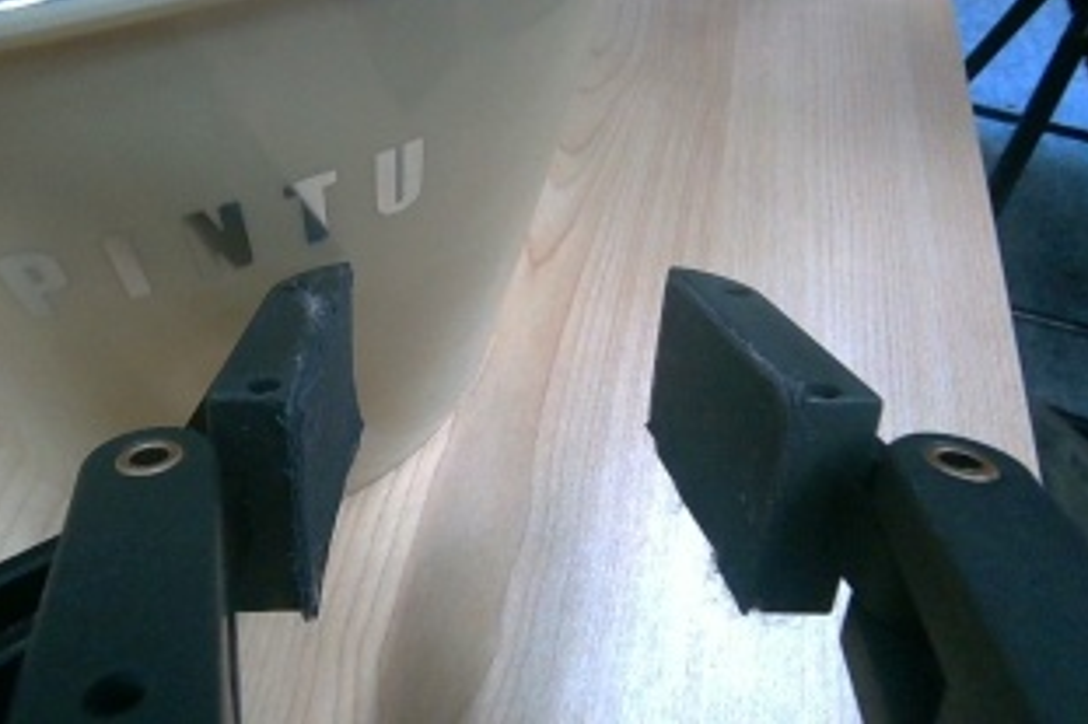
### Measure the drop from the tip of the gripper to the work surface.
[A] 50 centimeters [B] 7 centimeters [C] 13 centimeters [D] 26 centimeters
B

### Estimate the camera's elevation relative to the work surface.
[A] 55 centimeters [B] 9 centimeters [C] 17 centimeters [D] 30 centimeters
C

